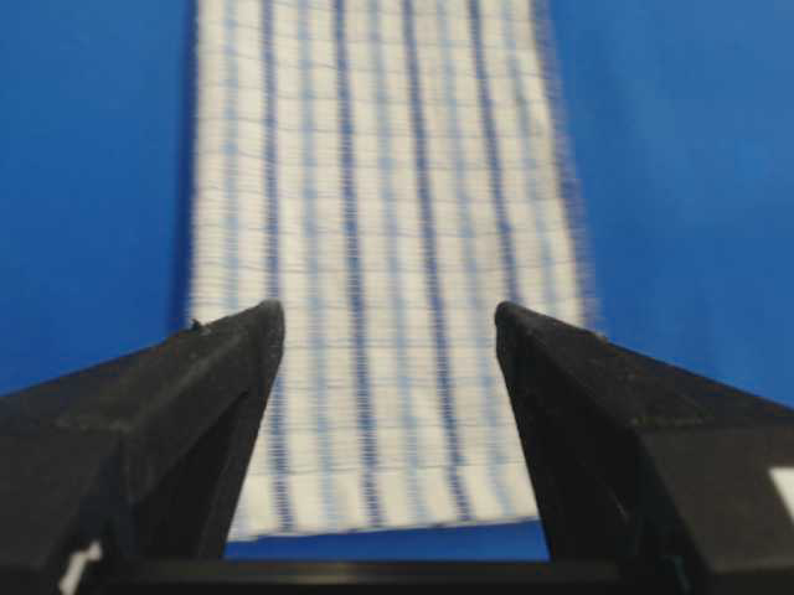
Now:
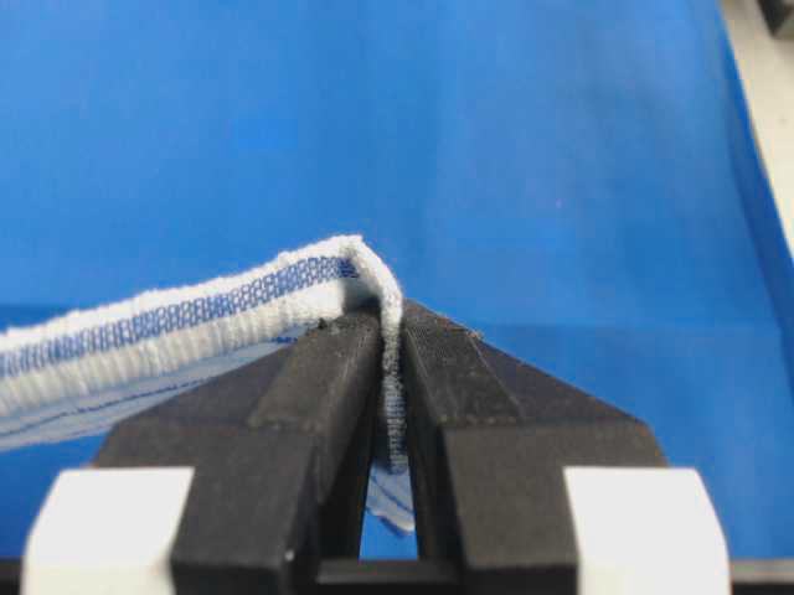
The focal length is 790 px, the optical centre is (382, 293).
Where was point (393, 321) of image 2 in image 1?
moved
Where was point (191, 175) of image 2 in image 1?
out of view
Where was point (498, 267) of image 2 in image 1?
out of view
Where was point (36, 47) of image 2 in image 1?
out of view
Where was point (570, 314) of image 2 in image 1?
out of view
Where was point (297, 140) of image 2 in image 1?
out of view
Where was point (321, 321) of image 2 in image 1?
moved
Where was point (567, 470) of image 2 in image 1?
on the gripper
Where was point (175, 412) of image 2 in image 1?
on the gripper
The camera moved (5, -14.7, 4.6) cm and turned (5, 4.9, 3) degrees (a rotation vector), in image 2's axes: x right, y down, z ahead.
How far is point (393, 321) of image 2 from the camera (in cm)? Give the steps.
Same point in image 1: it moved, so can't triangulate
Depth ~ 13.6 cm
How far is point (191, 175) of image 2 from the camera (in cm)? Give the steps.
Same point in image 1: out of view, so can't triangulate
Depth ~ 33.3 cm
